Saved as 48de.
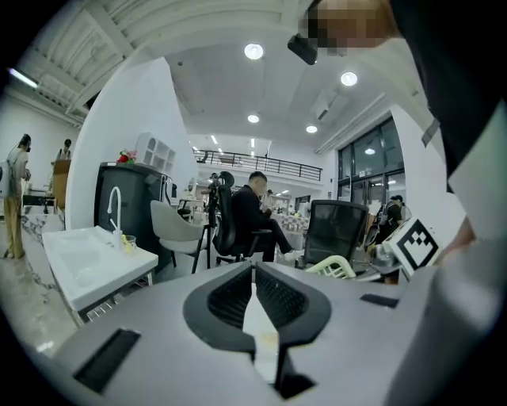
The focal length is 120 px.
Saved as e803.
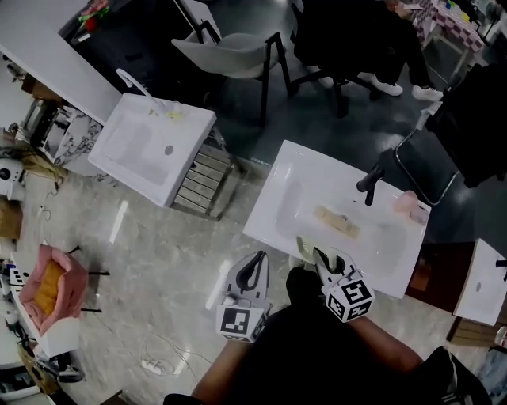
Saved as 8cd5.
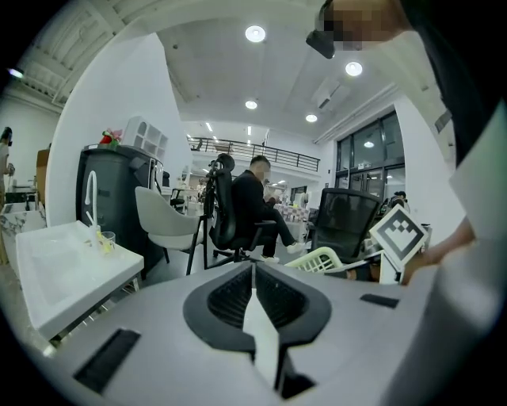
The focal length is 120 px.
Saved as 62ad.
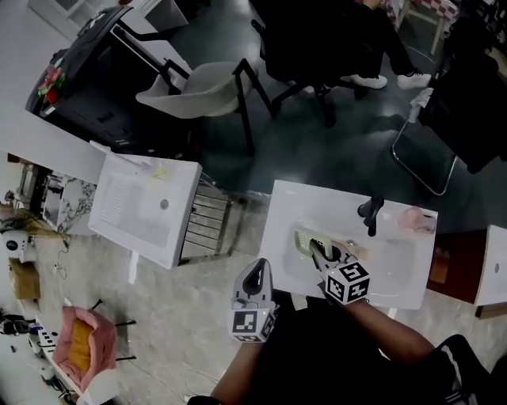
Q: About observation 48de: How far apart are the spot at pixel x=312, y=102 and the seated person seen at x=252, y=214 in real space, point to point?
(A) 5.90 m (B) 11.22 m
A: (A) 5.90 m
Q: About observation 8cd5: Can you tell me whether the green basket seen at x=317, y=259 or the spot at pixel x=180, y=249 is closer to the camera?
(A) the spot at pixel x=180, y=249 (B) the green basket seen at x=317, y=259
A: (B) the green basket seen at x=317, y=259
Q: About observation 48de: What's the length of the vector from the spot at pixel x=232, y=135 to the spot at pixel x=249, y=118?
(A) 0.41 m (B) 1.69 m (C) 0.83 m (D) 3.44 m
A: (B) 1.69 m
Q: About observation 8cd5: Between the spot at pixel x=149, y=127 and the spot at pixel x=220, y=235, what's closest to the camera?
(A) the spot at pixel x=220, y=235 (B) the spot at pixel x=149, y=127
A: (A) the spot at pixel x=220, y=235
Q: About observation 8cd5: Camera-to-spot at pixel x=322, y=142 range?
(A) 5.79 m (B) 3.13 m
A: (A) 5.79 m
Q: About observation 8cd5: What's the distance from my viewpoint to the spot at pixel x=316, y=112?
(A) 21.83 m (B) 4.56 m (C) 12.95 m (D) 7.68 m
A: (B) 4.56 m
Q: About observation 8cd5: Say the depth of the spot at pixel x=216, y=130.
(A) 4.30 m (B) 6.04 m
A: (B) 6.04 m
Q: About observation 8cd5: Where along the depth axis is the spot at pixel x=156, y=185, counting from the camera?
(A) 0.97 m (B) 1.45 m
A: (A) 0.97 m
